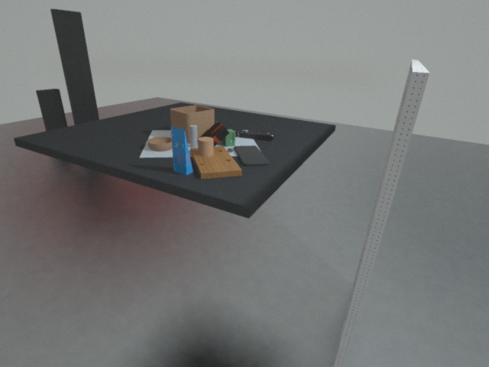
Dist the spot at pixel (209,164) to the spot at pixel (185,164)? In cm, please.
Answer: 6.9
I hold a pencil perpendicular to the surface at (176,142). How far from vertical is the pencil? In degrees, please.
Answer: 90
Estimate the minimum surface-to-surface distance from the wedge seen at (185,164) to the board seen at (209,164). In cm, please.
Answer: 1.3
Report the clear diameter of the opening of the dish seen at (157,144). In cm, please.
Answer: 7.6
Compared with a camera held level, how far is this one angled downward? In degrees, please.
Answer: 25
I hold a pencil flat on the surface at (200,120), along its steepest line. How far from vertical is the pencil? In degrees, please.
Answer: 0
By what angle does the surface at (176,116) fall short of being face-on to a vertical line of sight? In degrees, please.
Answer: 90
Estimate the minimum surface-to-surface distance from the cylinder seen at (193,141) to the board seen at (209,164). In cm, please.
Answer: 4.8
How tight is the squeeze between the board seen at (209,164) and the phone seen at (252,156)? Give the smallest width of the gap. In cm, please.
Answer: 2.4
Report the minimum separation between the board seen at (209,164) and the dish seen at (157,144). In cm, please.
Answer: 6.4
